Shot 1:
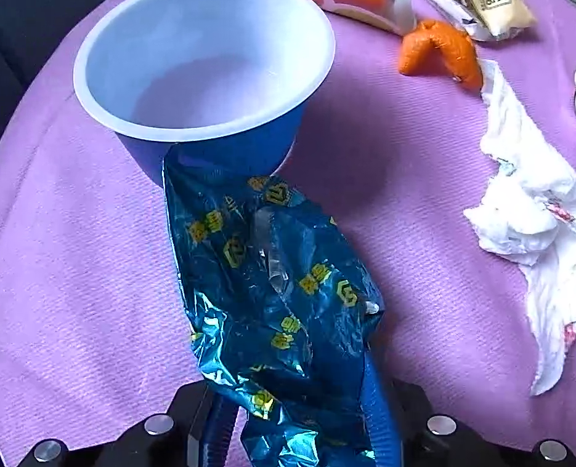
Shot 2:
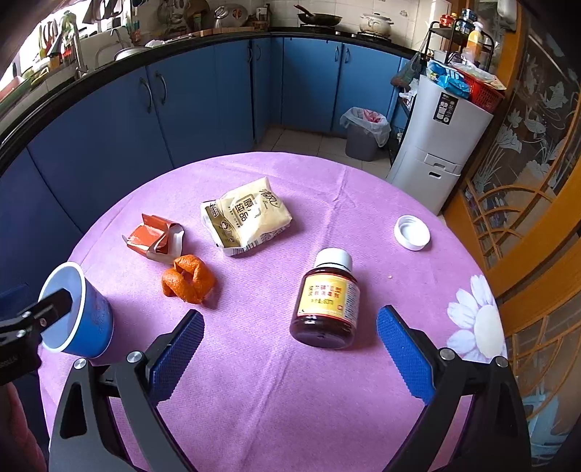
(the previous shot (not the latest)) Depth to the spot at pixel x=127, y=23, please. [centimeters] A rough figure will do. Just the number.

11

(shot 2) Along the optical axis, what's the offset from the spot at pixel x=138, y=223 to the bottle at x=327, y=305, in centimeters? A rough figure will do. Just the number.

-9

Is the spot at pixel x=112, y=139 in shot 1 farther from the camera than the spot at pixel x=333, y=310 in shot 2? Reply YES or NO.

YES.

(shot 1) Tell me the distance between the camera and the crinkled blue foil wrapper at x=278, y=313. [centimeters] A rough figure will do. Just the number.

11

